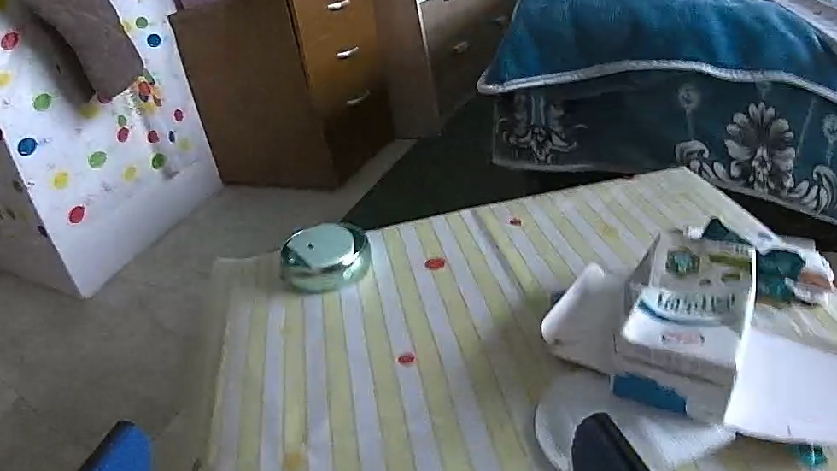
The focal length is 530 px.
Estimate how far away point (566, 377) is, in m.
0.266
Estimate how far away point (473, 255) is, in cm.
37.9
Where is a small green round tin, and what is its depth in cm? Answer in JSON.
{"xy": [324, 258], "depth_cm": 37.5}
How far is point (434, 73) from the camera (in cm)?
153.3
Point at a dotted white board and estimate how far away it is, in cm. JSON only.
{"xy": [38, 108], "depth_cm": 104.9}
